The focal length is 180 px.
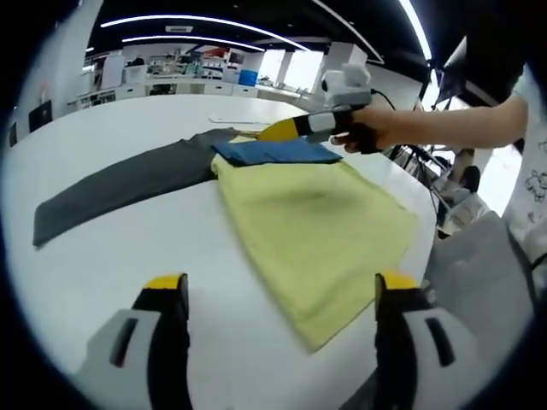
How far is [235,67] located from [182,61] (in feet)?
6.39

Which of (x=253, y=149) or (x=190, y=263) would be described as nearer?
(x=190, y=263)

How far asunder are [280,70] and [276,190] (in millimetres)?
6873

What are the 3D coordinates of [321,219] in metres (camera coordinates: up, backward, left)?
(-0.025, -0.239, -0.056)

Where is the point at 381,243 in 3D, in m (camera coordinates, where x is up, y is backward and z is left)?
(-0.064, -0.229, -0.149)

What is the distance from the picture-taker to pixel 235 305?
0.412ft

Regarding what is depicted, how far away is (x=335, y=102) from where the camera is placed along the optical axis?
225 mm

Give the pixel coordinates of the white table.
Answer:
(128, 128)

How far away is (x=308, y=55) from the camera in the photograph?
4.46m

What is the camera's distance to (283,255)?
0.575 feet

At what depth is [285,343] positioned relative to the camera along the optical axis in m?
0.11

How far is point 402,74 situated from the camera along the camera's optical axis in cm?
305.5

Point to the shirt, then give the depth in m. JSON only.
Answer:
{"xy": [316, 231], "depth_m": 0.218}

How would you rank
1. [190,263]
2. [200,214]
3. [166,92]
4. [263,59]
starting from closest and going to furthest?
[190,263] → [200,214] → [166,92] → [263,59]

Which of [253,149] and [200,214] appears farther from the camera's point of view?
[253,149]

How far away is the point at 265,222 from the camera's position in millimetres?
206

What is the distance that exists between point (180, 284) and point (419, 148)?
3.412 feet

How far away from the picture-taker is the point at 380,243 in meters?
0.23

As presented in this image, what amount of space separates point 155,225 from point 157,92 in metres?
5.05
